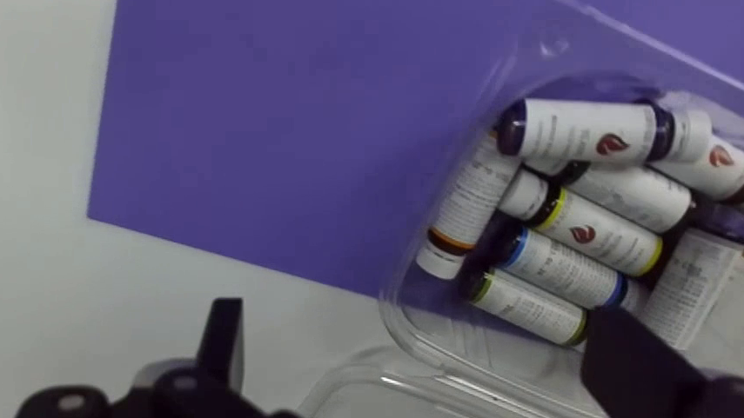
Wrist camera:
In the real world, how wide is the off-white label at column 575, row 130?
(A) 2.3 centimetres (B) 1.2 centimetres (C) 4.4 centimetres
(A) 2.3 centimetres
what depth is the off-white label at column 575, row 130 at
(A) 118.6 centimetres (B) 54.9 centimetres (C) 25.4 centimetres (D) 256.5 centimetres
(C) 25.4 centimetres
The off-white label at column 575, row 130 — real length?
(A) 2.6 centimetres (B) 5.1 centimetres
(B) 5.1 centimetres
